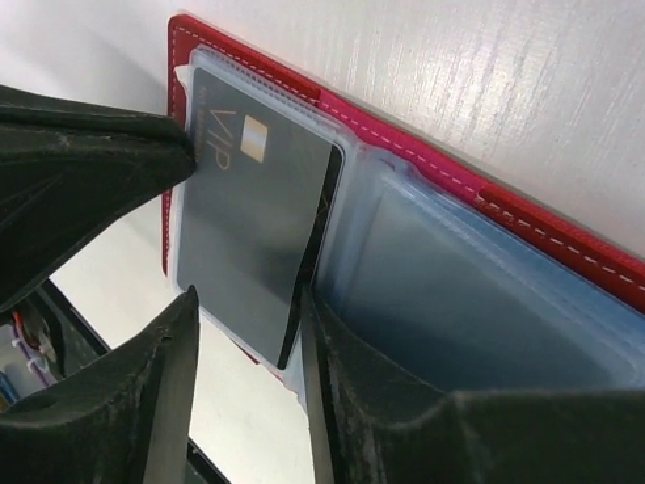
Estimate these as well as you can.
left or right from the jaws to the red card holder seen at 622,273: right
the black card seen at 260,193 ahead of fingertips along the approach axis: 1.9 cm
